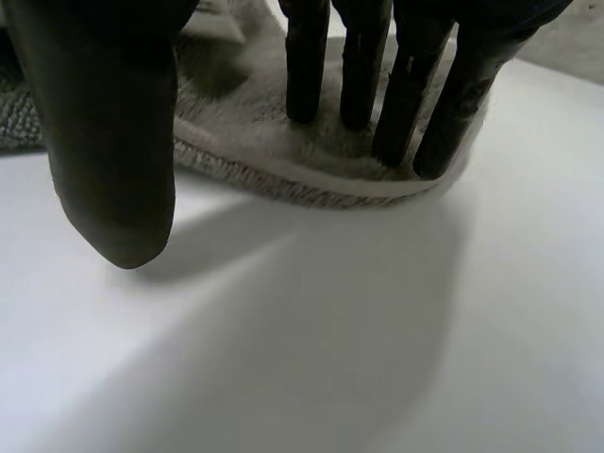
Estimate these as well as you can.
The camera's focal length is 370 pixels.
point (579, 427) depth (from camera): 106 millimeters.
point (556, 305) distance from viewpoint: 139 millimeters.
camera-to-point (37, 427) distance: 93 millimeters.
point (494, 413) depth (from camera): 106 millimeters.
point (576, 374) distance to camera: 120 millimeters.
